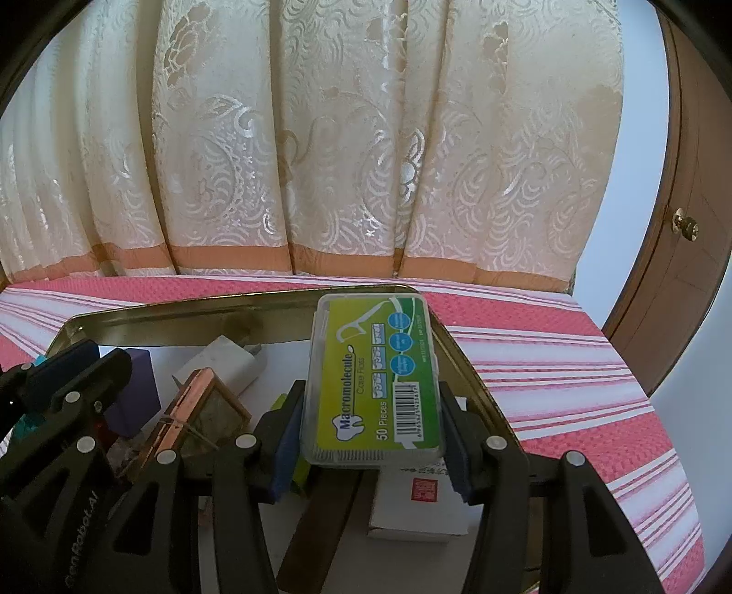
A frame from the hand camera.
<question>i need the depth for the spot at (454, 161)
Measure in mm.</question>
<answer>213 mm</answer>
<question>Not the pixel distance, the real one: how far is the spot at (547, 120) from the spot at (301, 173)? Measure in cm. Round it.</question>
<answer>25 cm</answer>
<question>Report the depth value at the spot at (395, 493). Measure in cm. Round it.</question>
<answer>10 cm</answer>
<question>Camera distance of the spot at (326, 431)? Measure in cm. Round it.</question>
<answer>9 cm</answer>
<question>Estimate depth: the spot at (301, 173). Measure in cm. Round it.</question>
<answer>24 cm</answer>
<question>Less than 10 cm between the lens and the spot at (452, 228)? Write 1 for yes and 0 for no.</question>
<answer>0</answer>
